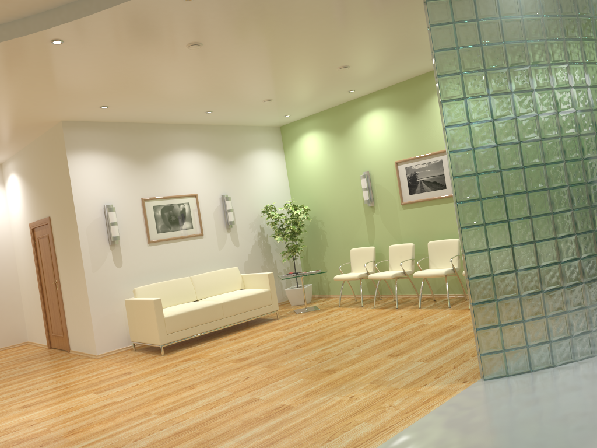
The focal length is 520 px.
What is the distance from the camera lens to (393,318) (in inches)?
269

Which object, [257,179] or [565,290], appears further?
[257,179]

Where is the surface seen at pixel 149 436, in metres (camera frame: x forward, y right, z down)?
(3.94, -1.13, 1.61)

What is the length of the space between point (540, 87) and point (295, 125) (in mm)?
5956

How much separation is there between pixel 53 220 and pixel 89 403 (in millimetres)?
3752

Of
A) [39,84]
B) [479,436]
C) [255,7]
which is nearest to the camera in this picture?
[479,436]

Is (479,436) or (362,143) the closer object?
(479,436)

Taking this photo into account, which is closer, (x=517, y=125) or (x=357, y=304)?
(x=517, y=125)

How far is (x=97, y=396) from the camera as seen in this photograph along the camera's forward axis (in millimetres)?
5254

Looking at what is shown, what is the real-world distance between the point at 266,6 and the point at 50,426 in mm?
4135

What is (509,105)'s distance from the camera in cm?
409

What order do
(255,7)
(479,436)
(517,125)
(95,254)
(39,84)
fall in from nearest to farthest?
(479,436) → (517,125) → (255,7) → (39,84) → (95,254)

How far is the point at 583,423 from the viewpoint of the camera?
3.06 m

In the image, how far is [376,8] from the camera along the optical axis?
4.94 m

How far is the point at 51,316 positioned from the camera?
8467 mm

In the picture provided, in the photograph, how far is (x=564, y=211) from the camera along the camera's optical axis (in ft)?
13.7

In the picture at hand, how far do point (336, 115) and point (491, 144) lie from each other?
514cm

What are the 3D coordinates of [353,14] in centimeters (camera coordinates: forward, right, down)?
(501, 53, -203)

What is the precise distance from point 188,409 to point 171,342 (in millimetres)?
2528

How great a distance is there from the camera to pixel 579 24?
14.2 ft

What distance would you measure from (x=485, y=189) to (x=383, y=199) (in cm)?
438

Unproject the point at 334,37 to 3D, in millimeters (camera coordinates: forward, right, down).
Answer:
(5543, 384, -2003)

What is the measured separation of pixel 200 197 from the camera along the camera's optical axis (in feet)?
28.3
